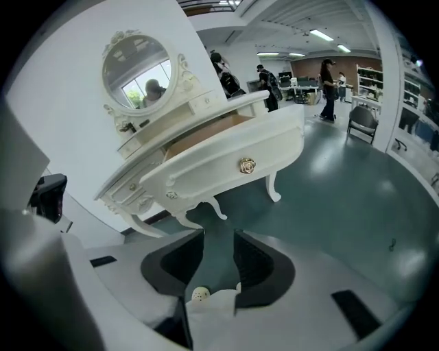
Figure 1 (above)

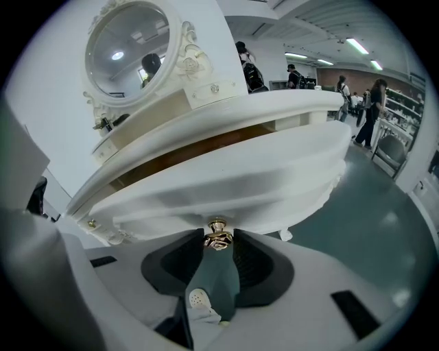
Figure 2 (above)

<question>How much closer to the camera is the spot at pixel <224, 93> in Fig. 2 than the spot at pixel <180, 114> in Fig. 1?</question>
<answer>11.3 inches</answer>
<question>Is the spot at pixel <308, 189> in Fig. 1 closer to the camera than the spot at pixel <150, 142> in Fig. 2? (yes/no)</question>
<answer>no</answer>
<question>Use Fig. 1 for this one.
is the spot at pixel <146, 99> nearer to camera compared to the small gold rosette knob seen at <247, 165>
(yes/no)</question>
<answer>no</answer>
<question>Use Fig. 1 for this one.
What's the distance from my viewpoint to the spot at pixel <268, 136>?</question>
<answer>about 6.8 inches</answer>
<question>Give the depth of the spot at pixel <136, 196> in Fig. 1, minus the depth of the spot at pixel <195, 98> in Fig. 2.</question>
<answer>5.2 inches</answer>
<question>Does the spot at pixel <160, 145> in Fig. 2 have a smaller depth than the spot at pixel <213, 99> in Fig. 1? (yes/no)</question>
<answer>yes</answer>
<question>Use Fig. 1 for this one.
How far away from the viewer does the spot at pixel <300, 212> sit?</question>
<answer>about 23.6 inches</answer>
